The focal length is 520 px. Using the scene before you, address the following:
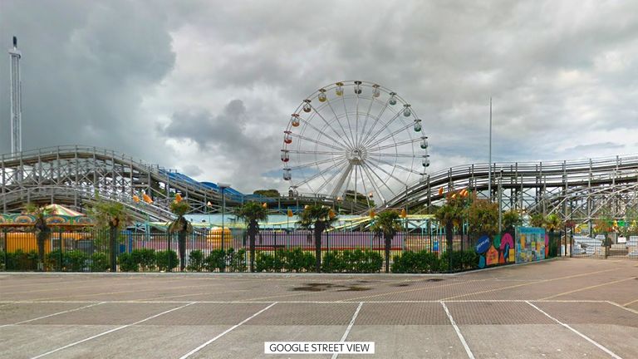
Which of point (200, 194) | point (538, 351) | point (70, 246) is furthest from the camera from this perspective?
point (200, 194)

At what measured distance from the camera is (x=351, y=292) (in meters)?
17.8

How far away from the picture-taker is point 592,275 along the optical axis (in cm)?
2458

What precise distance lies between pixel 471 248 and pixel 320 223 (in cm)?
826

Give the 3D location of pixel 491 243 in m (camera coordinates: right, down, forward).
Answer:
(9.51, 3.50, 28.50)

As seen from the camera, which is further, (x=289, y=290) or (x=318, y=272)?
(x=318, y=272)

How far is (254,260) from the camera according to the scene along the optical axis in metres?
26.8

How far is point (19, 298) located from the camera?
17.4 meters

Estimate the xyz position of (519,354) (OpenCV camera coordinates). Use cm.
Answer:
(340, 297, 877)

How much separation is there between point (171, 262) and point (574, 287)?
19005 mm

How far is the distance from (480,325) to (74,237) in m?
26.3

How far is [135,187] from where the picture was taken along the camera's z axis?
79062 mm

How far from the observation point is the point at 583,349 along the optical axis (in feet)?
30.0

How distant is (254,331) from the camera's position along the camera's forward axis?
10.9 meters

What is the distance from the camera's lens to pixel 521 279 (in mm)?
22234

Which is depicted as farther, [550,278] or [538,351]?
[550,278]

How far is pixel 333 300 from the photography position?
1588cm

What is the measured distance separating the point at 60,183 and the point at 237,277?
63532mm

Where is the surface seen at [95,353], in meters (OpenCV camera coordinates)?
(-3.99, 3.12, 9.25)

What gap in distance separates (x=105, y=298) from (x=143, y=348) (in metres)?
8.25

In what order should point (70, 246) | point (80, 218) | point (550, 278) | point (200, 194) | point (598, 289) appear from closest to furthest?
point (598, 289), point (550, 278), point (70, 246), point (80, 218), point (200, 194)

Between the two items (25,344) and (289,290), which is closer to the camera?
(25,344)

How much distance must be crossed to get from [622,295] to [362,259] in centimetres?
1176
